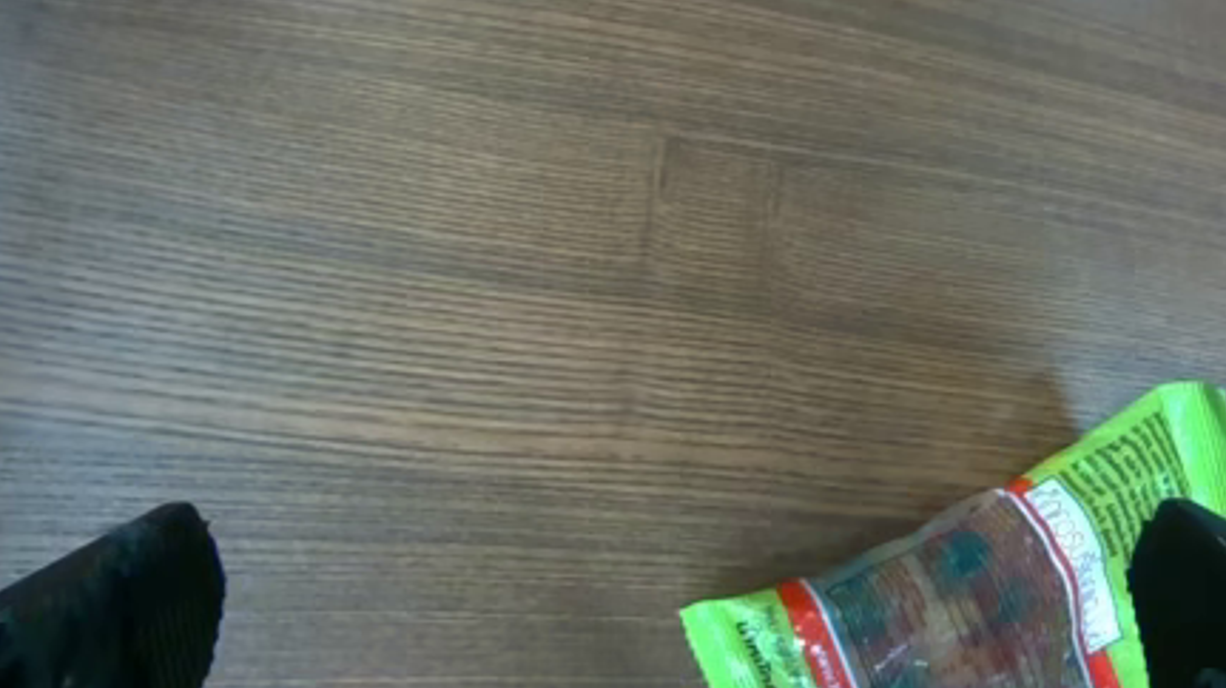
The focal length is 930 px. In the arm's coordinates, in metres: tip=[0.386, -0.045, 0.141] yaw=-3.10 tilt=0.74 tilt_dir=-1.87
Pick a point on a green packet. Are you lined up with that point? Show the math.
Green packet: at (968, 635)
Spot straight below the gripper: (503, 489)
Gap right in the image ≈ 0.119 m
Gap up in the image ≈ -0.036 m
Image right, in the arm's axes = (cos(yaw), sin(yaw)) = (cos(-3.10), sin(-3.10)) = (-0.999, -0.042)
Image up, in the arm's axes = (-sin(yaw), cos(yaw)) = (0.042, -0.999)
Move = gap right × image right + gap up × image up = 0.119 × (-0.999, -0.042) + (-0.036) × (0.042, -0.999) = (-0.120, 0.031) m
New position = tip + move = (0.386, -0.045) + (-0.120, 0.031) = (0.266, -0.014) m
Length of the move = √((-0.120)² + 0.031²) = 0.124 m
Lined up (within 0.02 m)? 0.124 ≥ 0.02, so no
